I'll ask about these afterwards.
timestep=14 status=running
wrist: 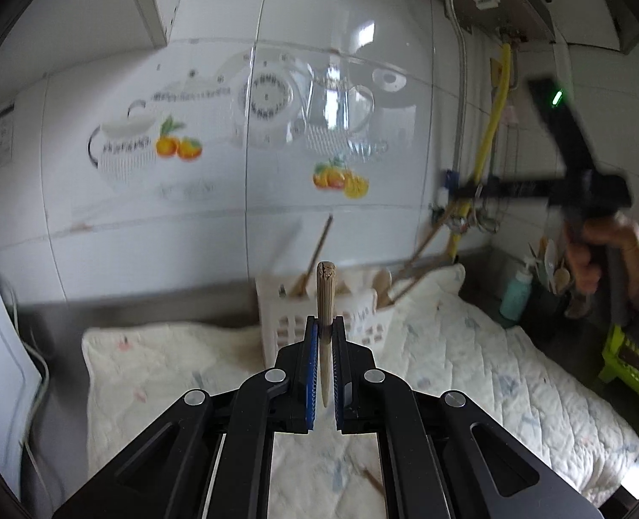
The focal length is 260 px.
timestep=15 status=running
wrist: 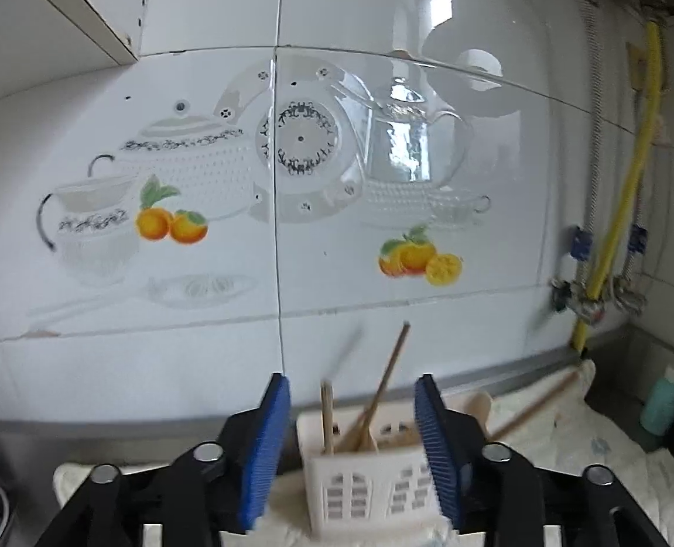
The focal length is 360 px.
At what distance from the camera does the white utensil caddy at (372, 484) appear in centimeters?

27.9 centimetres

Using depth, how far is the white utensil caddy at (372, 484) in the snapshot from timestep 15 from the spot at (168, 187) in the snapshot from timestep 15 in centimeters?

31.3 centimetres

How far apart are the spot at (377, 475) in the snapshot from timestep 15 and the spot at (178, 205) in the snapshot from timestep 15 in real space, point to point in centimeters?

29.1 centimetres

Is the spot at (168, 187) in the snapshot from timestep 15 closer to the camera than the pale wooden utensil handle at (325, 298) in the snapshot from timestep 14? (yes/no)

no

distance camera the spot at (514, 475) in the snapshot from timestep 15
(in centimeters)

6.5 centimetres

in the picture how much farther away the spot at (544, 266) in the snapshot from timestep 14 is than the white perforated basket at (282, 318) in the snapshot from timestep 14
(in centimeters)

13.2 centimetres

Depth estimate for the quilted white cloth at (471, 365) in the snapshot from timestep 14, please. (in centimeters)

37.6 centimetres

